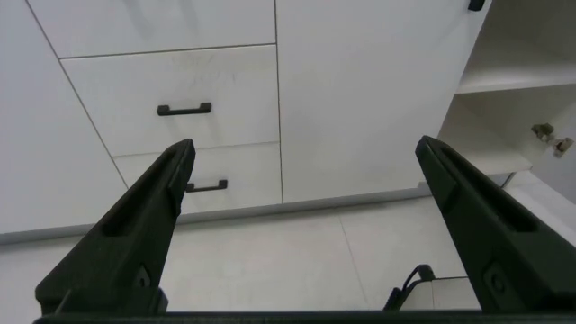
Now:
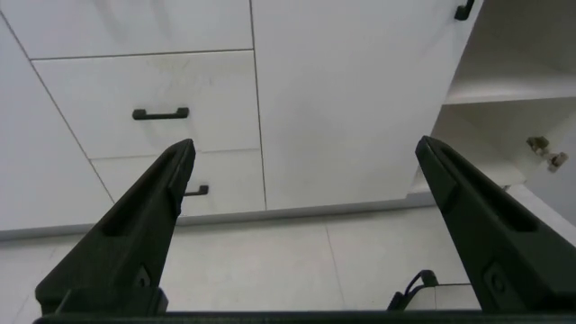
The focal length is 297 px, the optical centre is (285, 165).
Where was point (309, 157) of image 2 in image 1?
[325, 149]
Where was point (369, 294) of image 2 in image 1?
[387, 281]
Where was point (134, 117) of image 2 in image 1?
[158, 113]
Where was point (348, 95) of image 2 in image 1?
[365, 87]
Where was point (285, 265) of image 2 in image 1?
[303, 257]
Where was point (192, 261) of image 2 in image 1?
[211, 256]
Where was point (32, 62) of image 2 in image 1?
[61, 61]
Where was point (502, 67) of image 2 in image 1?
[507, 57]
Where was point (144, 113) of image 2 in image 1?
[168, 109]
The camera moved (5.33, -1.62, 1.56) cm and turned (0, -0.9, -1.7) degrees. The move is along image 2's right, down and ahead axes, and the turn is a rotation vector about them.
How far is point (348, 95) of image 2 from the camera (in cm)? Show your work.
Same point in image 1: (365, 87)
Lens distortion: small
Corrected for the turn = (365, 87) rotated by (0, 0.9, 1.7) degrees = (372, 89)
Shift in x = 372 - 348 = 24 px
Pixels from centre = 372 - 285 = 87 px
Depth = (focal length * move right - pixels from centre * move ahead) / shift = (297 * 5.33 - 87 * 1.56) / 24 = (1583.01 - 135.72) / 24 = 1447.29 / 24 = 60.3 cm
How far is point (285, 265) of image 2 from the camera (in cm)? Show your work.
Same point in image 1: (303, 257)
Lens distortion: small
Corrected for the turn = (303, 257) rotated by (0, 0.9, 1.7) degrees = (305, 258)
Shift in x = 305 - 285 = 20 px
Pixels from centre = 305 - 285 = 20 px
Depth = (focal length * move right - pixels from centre * move ahead) / shift = (297 * 5.33 - 20 * 1.56) / 20 = (1583.01 - 31.2) / 20 = 1551.81 / 20 = 77.6 cm
